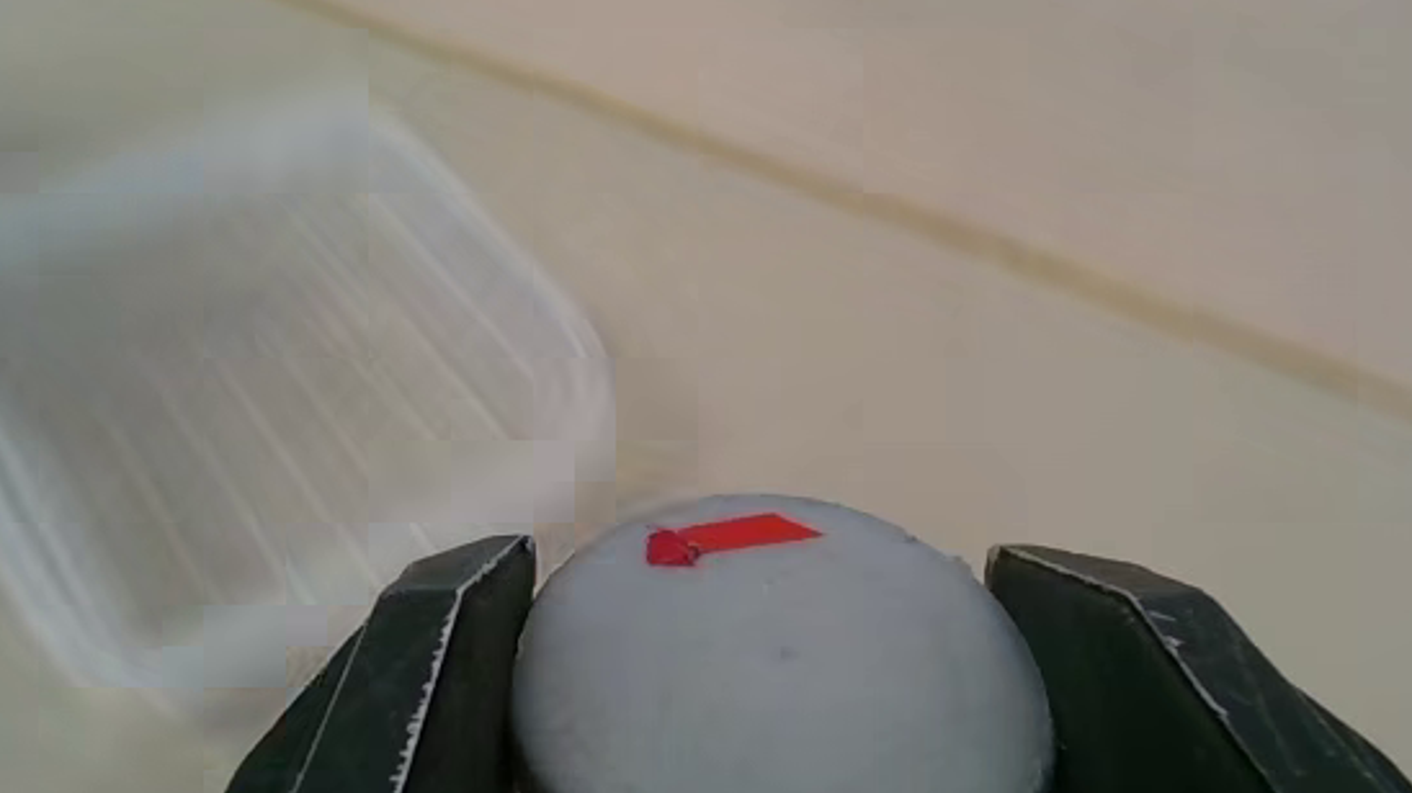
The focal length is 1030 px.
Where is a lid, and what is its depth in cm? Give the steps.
Location: (782, 727)
Edge pixels: (516, 738), (1052, 738)
Apparent size = 1052 - 516 = 536 px
Physical size ≈ 4.2 cm
Distance = focal length * physical size / apparent size = 1030 * 4.2 / 536 = 8.1 cm
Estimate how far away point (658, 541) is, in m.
0.097
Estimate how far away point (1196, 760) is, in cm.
6.5
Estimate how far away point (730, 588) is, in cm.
9.1
